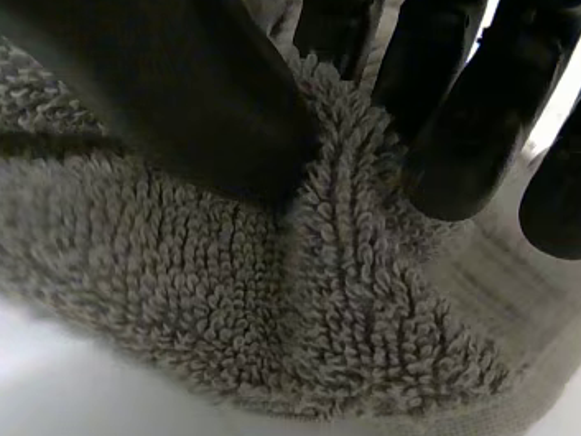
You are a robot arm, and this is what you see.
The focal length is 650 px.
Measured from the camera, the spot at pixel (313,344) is 134 mm away.
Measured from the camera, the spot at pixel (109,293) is 133 mm away.
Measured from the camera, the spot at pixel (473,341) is 137 mm away.
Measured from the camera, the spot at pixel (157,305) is 134 mm away.
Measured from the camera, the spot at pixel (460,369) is 135 mm away.
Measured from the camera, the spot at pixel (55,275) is 134 mm away.
